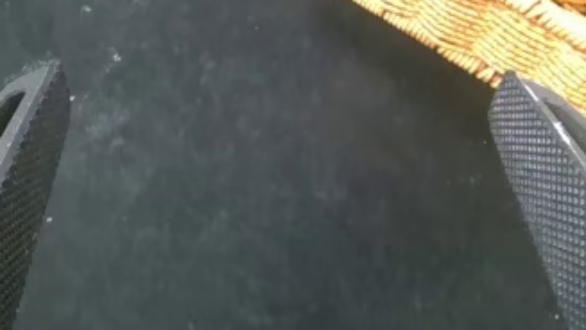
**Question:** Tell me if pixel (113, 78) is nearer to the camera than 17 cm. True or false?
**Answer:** false

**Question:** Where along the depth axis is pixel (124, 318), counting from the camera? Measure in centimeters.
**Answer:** I'd say 25.8 cm.

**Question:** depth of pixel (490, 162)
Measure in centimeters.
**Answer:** It's 27.9 cm away.

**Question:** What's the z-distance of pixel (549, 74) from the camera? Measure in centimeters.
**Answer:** Around 25.8 cm.

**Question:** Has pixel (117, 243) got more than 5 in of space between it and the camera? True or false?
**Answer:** true

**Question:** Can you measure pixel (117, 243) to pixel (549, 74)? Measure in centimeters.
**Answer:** Around 20.6 cm.

